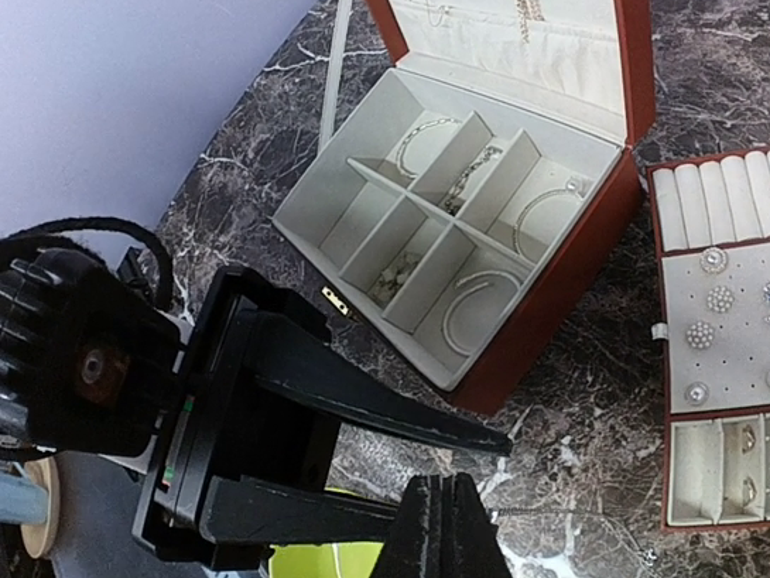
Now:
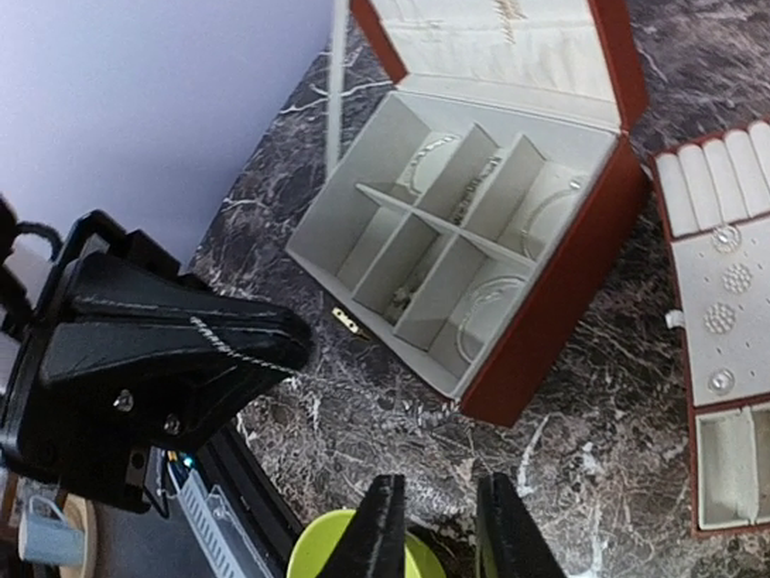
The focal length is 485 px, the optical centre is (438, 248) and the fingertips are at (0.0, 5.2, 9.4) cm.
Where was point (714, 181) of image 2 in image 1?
[706, 202]
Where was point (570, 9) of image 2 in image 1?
[594, 22]
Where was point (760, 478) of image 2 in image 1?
[725, 483]
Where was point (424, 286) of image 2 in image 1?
[416, 272]
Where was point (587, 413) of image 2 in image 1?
[567, 408]
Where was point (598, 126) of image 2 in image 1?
[603, 137]
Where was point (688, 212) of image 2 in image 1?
[680, 229]
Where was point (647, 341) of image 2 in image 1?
[629, 345]
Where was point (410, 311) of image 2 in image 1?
[401, 296]
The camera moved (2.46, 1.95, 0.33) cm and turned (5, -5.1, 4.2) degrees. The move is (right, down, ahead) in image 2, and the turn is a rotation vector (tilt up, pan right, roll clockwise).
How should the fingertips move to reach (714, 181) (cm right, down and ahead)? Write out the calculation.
Match in image 1: (706, 202)
Lens distortion: significant, but it mostly cancels in the depth
With the camera's turn undone = (706, 202) rotated by (-5, 5.1, -4.2) degrees = (761, 221)
Shift in x = 761 - 714 = 47 px
Pixels from centre = 761 - 438 = 323 px
Depth = (focal length · move right - pixels from centre · move ahead) / shift = (485 · 2.46 - 323 · 0.33) / 47 = (1193.1 - 106.59) / 47 = 1086.51 / 47 = 23.1 cm
Right of the camera ≈ 14.9 cm
Down from the camera ≈ -3.6 cm
From the fingertips = (right, down, depth) - fingertips = (14.9, -3.6, 23.1) - (0.0, 5.2, 9.4) = (14.9, -8.8, 13.7) cm
Would the fingertips close on that exact spot? no
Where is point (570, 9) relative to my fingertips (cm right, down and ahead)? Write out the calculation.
Match in image 1: (594, 22)
Lens distortion: significant, but it mostly cancels in the depth
With the camera's turn undone = (594, 22) rotated by (-5, 5.1, -4.2) degrees = (621, 53)
Shift in x = 621 - 570 = 51 px
Pixels from centre = 621 - 438 = 183 px
Depth = (focal length · move right - pixels from centre · move ahead) / shift = (485 · 2.46 - 183 · 0.33) / 51 = (1193.1 - 60.39) / 51 = 1132.71 / 51 = 22.2 cm
Right of the camera ≈ 6.7 cm
Down from the camera ≈ -12.3 cm
From the fingertips = (right, down, depth) - fingertips = (6.7, -12.3, 22.2) - (0.0, 5.2, 9.4) = (6.7, -17.5, 12.8) cm
Would the fingertips close on that exact spot? no
